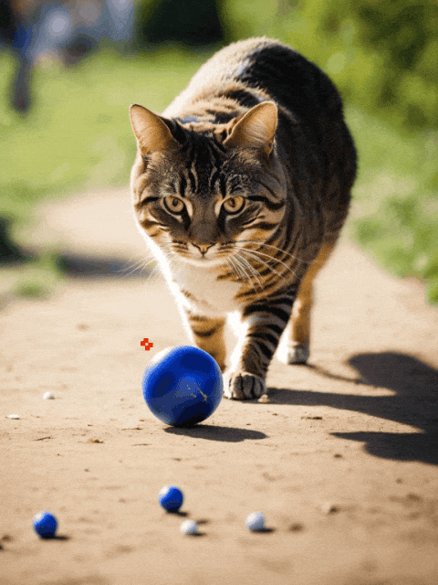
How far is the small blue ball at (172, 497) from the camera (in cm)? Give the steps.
Endpoints: (171, 485), (171, 512)
Physical size ≈ 9.2 cm
Size in pixels = 512 - 485 = 27 px
Focal length ≈ 760 px
Depth = focal length * physical size / size in pixels = 760 * 9.2 / 27 = 259.0 cm
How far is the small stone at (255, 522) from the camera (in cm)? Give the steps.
Endpoints: (255, 511), (255, 531)
Physical size ≈ 6.5 cm
Size in pixels = 531 - 511 = 20 px
Depth = focal length * physical size / size in pixels = 760 * 6.5 / 20 = 247.0 cm
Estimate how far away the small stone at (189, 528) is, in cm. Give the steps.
Endpoints: (179, 528), (197, 528)
Physical size ≈ 6.0 cm
Size in pixels = 197 - 179 = 18 px
Depth = focal length * physical size / size in pixels = 760 * 6.0 / 18 = 253.3 cm
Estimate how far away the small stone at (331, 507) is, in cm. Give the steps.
Endpoints: (321, 508), (339, 508)
Physical size ≈ 6.2 cm
Size in pixels = 339 - 321 = 18 px
Depth = focal length * physical size / size in pixels = 760 * 6.2 / 18 = 261.8 cm
